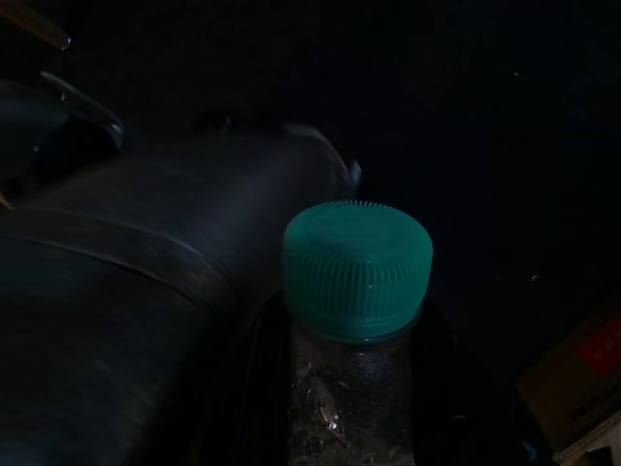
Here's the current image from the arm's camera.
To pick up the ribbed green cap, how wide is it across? about 2.9 cm
